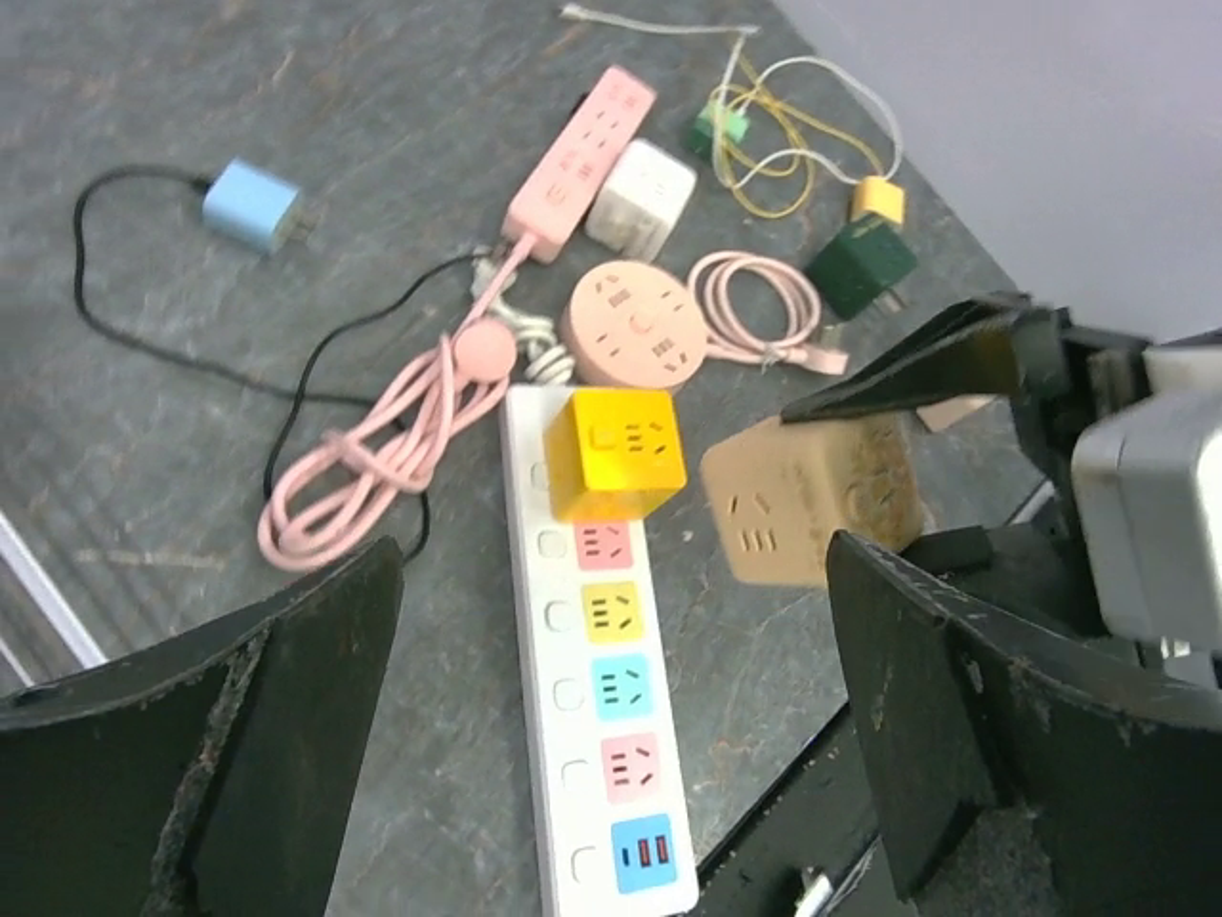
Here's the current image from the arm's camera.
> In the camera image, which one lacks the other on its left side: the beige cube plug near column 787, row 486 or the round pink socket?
the round pink socket
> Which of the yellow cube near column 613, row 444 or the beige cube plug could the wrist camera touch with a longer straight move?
the yellow cube
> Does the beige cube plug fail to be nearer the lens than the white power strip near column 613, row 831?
no
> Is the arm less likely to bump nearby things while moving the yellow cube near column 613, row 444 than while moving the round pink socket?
no
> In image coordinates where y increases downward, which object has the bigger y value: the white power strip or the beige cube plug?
the white power strip
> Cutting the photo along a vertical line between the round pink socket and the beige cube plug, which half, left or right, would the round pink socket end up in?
left
